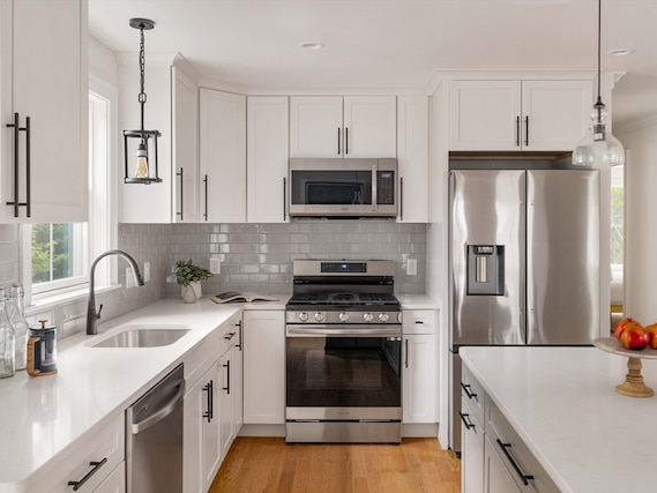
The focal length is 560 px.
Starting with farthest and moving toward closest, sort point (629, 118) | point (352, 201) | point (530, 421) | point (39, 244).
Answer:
1. point (629, 118)
2. point (352, 201)
3. point (39, 244)
4. point (530, 421)

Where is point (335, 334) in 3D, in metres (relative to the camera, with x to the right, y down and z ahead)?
(0.05, 0.57, 3.61)

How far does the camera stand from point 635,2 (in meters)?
2.43

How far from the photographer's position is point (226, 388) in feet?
10.6

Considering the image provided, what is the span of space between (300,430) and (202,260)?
1482 mm

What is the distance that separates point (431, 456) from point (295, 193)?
6.33 ft

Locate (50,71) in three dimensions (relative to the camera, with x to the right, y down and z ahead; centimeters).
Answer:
(-90, -57, 182)

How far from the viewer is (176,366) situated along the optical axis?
2.18 meters

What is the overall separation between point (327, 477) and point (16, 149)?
2.42 metres

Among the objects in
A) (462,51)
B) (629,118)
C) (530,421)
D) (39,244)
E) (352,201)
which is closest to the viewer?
(530,421)

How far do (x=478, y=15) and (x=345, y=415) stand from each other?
2.49 metres

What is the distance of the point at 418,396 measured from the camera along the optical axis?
145 inches

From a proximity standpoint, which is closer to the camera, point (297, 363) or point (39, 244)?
point (39, 244)

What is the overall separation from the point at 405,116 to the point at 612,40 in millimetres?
1385

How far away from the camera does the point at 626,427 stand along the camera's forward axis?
4.79 ft

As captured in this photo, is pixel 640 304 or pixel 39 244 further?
pixel 640 304

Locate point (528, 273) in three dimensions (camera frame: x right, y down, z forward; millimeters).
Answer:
(1232, 164, 3427)

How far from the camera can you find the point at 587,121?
3512mm

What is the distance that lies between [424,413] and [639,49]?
8.31ft

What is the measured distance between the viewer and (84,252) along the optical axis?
9.96 feet

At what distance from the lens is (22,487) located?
1.16m

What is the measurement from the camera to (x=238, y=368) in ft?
11.8

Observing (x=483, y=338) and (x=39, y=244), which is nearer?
(x=39, y=244)
